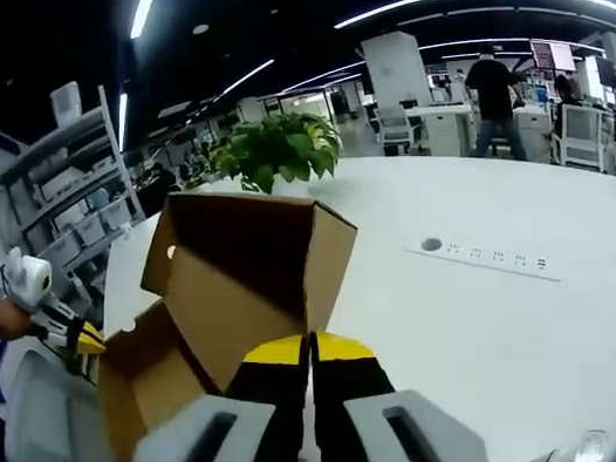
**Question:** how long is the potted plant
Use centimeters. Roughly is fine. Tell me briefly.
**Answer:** The longest measurement of the potted plant is around 37 cm.

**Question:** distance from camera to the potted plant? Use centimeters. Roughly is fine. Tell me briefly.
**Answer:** Measured from the camera, the potted plant is 62 cm away.

